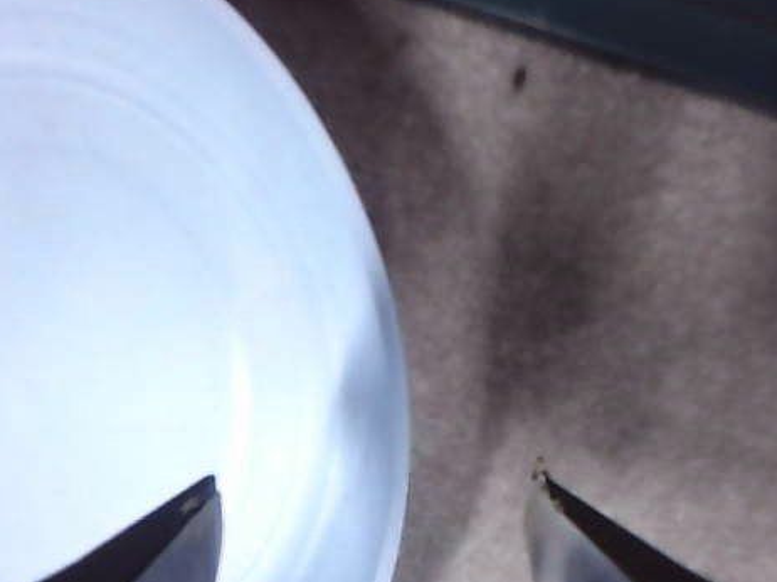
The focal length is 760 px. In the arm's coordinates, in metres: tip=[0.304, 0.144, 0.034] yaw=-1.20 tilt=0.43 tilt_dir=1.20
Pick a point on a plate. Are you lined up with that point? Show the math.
Plate: pixel (110, 293)
Where the gripper would land: (383, 487)
Error right in the image ≈ -0.067 m
Error up in the image ≈ 0.034 m
Image right, in the arm's axes = (cos(yaw), sin(yaw)) = (cos(-1.20), sin(-1.20)) = (0.362, -0.932)
Image up, in the arm's axes = (-sin(yaw), cos(yaw)) = (0.932, 0.362)
Move = error right × image right + error up × image up = -0.067 × (0.362, -0.932) + 0.034 × (0.932, 0.362) = (0.007, 0.075) m
Goal = tip + move = (0.304, 0.144) + (0.007, 0.075) = (0.311, 0.219) m
Length of the move = √(0.007² + 0.075²) = 0.075 m
Lined up (within 0.02 m)? 0.075 ≥ 0.02, so no
